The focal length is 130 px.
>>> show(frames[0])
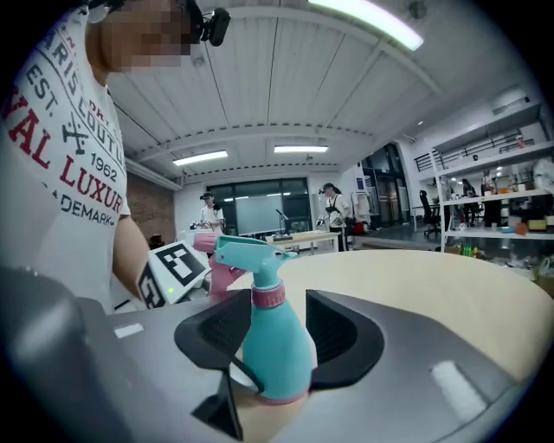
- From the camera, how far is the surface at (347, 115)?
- About 190 cm.
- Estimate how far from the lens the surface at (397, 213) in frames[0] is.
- About 481 cm.
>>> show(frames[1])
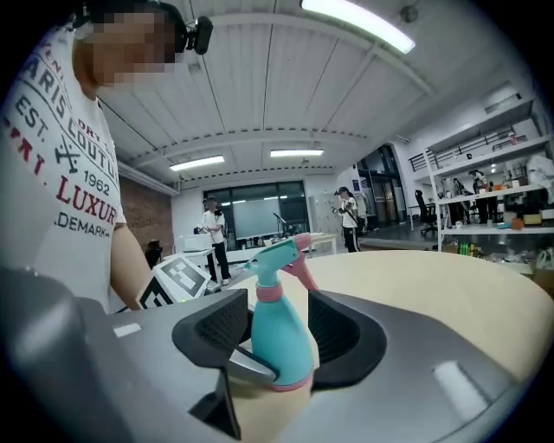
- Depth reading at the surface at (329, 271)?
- Roughly 55 cm.
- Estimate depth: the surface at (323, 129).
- 233 cm, roughly.
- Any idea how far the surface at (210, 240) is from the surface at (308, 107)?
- Estimated: 281 cm.
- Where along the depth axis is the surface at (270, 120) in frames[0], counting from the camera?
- Somewhere near 204 cm.
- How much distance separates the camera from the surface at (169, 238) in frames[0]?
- Around 341 cm.
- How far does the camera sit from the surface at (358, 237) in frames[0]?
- It's about 383 cm away.
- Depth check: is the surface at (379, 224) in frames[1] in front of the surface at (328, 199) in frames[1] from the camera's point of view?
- no
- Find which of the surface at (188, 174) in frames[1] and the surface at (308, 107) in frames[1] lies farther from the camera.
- The surface at (188, 174) in frames[1].
